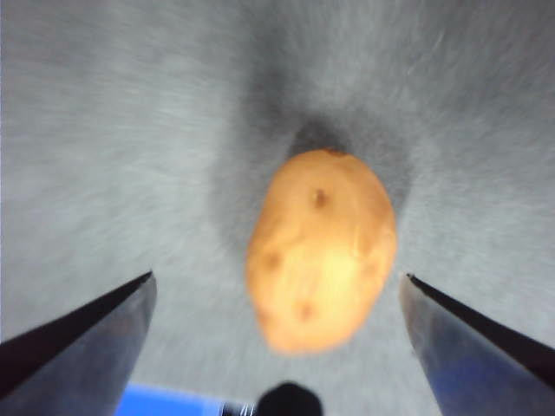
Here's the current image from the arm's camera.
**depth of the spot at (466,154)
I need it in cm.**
~20.2 cm

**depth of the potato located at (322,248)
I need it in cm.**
~15.7 cm

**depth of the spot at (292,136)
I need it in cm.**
~20.1 cm

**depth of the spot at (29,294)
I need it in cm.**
~22.5 cm

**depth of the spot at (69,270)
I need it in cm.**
~22.1 cm

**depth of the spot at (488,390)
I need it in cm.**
~9.0 cm

